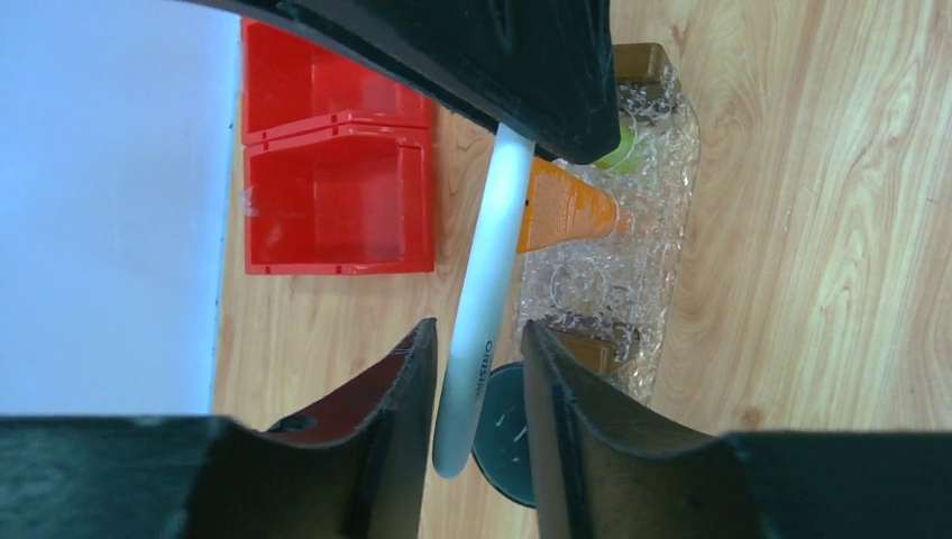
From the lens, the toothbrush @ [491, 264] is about 112mm away.
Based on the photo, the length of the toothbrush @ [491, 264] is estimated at 85mm.
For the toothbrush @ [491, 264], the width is 11mm.
